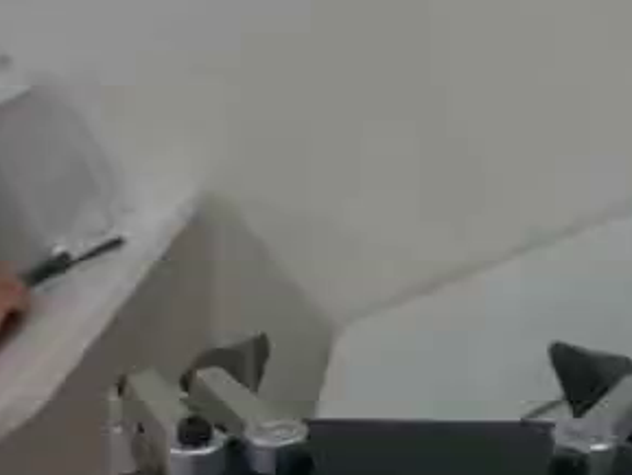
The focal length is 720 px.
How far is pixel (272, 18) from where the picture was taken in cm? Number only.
66.6
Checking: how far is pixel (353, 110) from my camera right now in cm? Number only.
69.1
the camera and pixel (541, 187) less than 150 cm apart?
Yep.
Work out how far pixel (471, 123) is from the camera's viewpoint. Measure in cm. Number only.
67.6
